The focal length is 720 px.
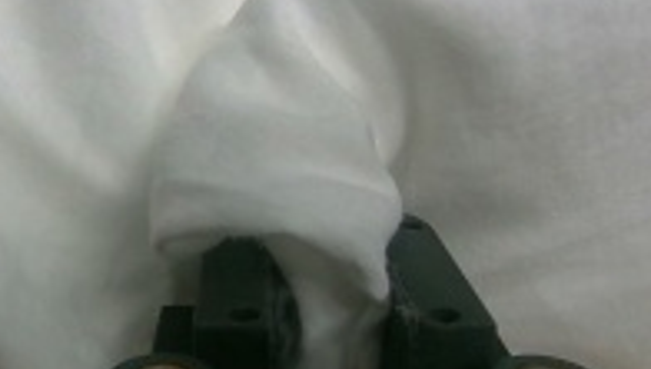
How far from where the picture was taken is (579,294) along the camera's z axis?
167 mm

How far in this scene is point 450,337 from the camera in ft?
0.261

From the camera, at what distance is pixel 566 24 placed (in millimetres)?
155

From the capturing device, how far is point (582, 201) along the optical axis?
0.554 feet

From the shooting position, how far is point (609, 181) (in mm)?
170

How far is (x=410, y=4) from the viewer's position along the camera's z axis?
0.460 feet
